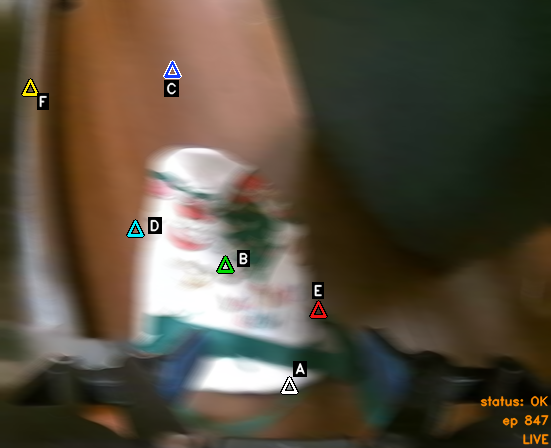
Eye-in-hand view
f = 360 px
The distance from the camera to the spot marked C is 354 mm.
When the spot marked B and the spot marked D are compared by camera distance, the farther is the spot marked D.
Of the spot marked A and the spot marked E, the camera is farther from the spot marked E.
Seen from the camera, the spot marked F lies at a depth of 239 mm.
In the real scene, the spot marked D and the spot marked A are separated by 178 mm, point to point.
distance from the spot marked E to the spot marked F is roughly 296 mm
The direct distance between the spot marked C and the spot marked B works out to 231 mm.
